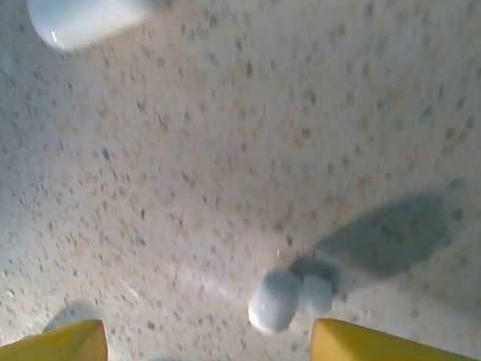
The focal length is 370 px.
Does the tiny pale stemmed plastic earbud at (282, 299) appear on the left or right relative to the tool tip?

right

